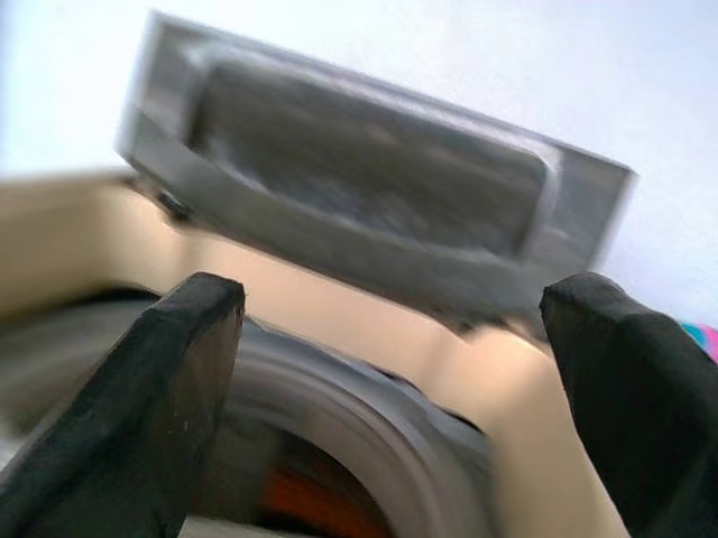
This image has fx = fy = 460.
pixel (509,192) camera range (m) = 0.36
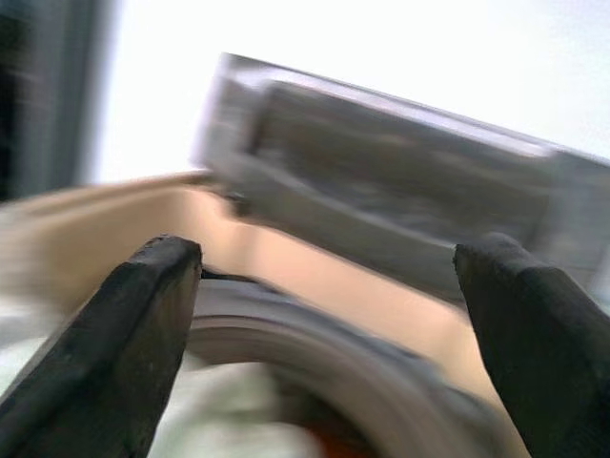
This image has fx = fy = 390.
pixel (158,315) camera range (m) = 0.07
